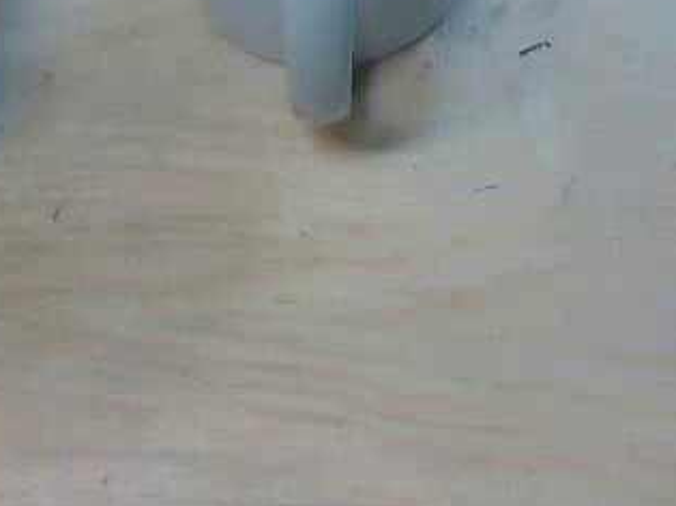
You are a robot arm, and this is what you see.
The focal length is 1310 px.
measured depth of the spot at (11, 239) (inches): 13.4
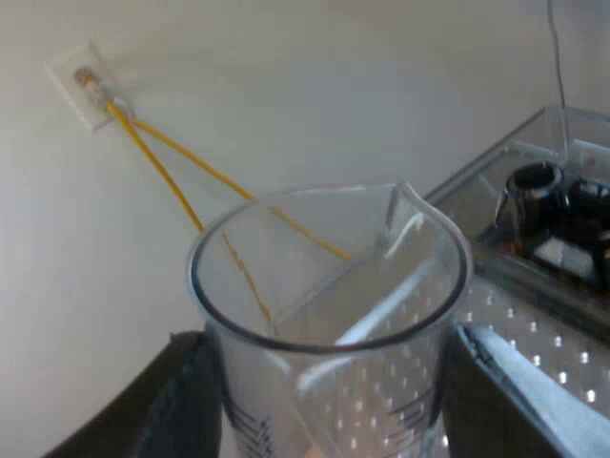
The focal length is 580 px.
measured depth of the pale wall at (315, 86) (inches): 43.5
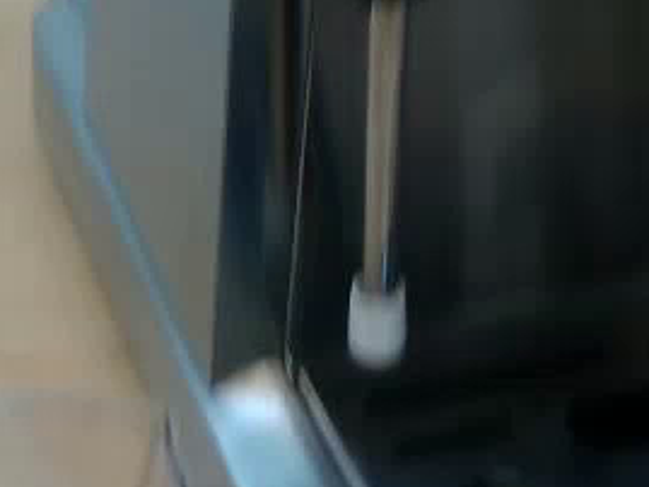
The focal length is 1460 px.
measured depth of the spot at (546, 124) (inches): 13.4
